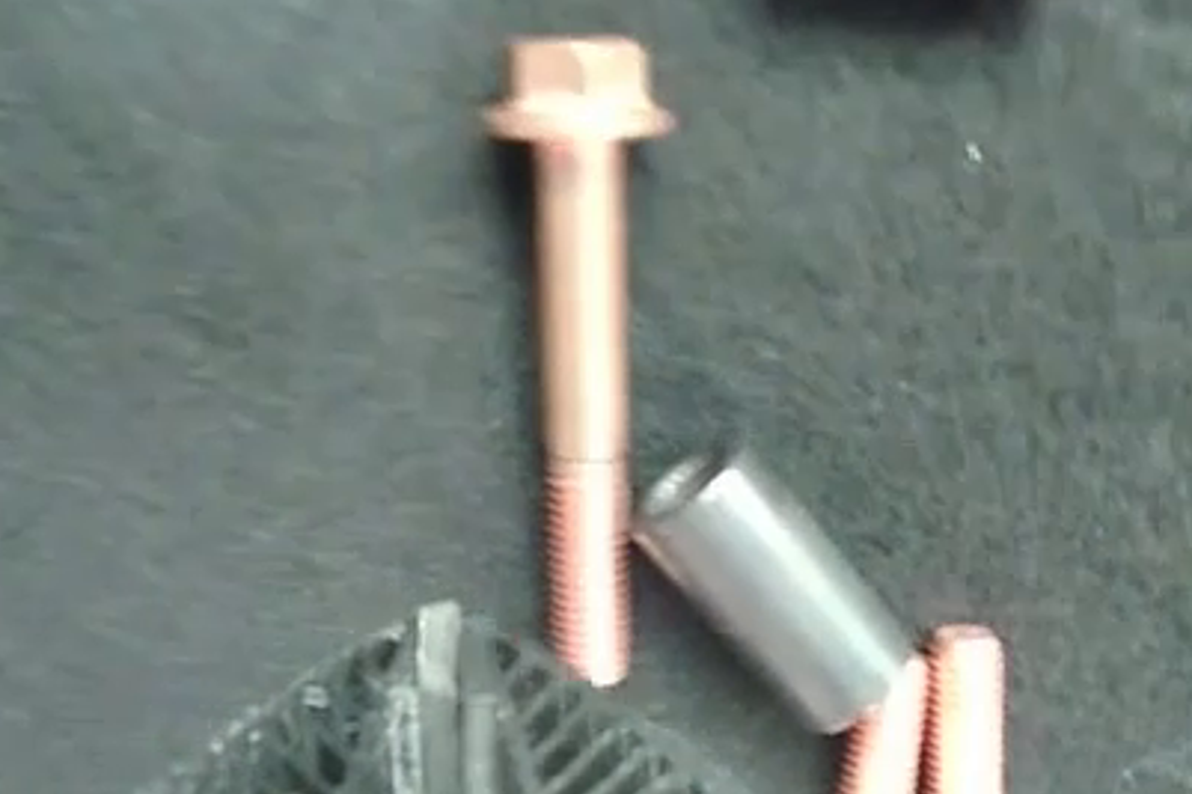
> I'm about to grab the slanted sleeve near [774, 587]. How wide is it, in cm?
about 1.7 centimeters
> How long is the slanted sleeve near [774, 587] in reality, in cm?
about 3.6 centimeters
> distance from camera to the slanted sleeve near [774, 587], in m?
about 0.150 meters
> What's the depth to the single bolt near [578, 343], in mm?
about 148 millimeters
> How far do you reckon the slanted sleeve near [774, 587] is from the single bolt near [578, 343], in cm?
about 3.5 centimeters
